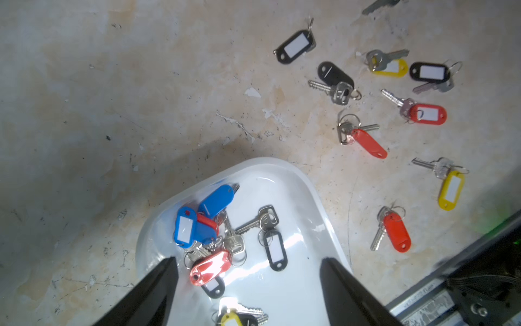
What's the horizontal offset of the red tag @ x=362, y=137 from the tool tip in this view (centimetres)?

Best guess: 13.6 cm right.

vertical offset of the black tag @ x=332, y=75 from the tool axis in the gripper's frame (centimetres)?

The up/down move of the end effector in its own frame that lines it up with the black tag @ x=332, y=75 is 7.7 cm up.

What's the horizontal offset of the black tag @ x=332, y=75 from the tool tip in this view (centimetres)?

Best guess: 9.7 cm right.

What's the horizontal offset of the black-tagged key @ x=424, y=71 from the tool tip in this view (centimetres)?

Best guess: 22.0 cm right.

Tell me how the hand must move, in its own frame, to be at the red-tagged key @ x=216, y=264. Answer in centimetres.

You'd move 4.3 cm left, 10.1 cm down and 7.4 cm forward.

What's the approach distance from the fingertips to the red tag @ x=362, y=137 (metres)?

0.154 m.

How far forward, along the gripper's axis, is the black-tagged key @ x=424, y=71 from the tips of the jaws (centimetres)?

I'd say 19.6 cm.

